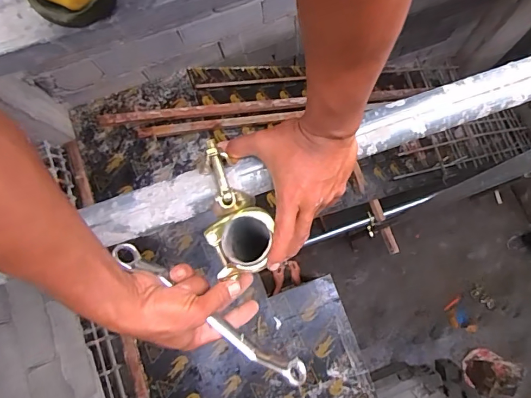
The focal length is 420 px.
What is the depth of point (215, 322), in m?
0.426
